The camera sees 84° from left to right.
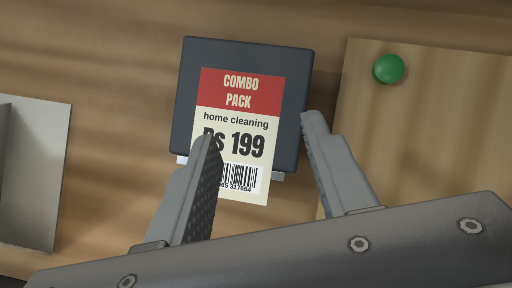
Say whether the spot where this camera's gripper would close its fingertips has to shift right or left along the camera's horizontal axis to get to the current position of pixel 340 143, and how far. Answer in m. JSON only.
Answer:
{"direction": "right", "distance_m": 0.031}

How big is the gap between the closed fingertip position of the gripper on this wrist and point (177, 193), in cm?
5.8

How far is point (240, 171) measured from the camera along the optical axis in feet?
0.84

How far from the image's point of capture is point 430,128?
11.62 inches

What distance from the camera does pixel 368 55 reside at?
301 mm

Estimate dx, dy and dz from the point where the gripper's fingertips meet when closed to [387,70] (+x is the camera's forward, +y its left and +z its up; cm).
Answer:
(13.1, -12.8, 7.0)

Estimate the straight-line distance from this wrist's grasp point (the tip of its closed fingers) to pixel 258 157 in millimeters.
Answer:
101

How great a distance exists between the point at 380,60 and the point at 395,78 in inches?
0.92

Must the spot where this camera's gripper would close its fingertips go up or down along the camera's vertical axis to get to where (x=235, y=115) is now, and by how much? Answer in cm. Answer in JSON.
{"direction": "up", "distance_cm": 2.3}

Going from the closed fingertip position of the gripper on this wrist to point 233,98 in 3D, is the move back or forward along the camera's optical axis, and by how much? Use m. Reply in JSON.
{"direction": "forward", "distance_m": 0.101}

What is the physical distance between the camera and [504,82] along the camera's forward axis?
28.5cm

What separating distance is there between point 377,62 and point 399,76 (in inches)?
1.01

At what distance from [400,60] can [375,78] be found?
1.09 inches

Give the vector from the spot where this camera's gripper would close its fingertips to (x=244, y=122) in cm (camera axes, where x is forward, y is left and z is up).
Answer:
(10.0, 1.2, 1.6)

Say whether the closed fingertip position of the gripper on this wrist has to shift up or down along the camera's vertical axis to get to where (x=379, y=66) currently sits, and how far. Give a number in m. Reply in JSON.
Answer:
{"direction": "up", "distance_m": 0.075}

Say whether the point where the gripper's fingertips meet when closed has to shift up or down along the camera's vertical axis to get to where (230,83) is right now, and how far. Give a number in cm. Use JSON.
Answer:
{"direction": "up", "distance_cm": 5.1}

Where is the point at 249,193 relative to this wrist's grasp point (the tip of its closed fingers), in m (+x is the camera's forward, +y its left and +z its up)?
(0.102, 0.008, -0.047)

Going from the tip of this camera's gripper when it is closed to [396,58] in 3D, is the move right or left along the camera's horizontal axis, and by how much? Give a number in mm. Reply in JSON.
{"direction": "right", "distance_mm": 137}

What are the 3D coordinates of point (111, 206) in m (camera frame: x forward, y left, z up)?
(0.354, 0.179, -0.077)

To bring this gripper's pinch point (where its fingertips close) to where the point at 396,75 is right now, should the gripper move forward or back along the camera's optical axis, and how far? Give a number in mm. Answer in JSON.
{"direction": "forward", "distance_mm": 130}
